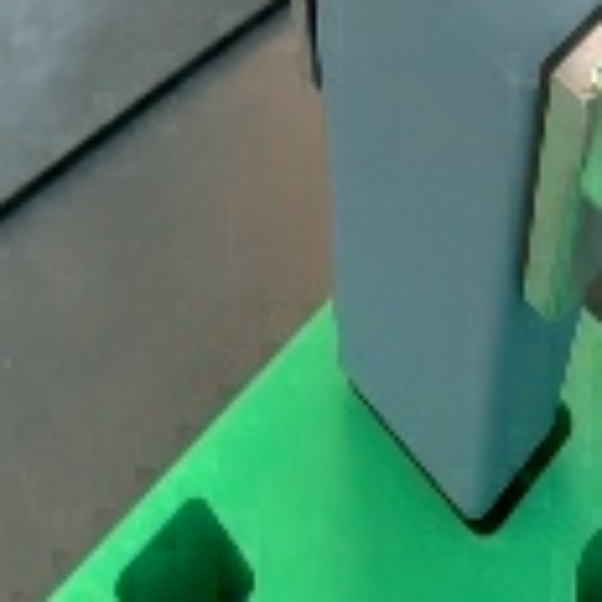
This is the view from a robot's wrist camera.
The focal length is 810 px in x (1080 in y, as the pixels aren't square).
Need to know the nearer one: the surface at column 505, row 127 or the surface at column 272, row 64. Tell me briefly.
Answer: Looks like the surface at column 505, row 127.
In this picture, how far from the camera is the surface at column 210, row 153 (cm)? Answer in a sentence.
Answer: The depth is 33.3 centimetres.
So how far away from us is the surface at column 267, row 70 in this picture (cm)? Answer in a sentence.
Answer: The depth is 34.8 centimetres.
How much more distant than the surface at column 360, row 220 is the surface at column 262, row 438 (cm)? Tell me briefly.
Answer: Around 5.3 centimetres deeper.
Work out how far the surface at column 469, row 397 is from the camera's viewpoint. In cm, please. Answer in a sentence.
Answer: I'd estimate 15.7 centimetres.
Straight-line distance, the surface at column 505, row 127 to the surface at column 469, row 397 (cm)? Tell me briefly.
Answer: Looks like 5.5 centimetres.
